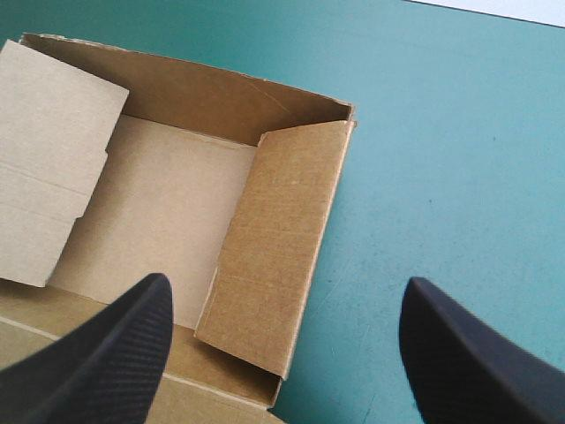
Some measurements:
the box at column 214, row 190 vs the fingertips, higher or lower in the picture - higher
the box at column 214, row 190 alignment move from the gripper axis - left 6.6 centimeters / down 7.2 centimeters
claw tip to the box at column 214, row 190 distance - 30.2 centimeters
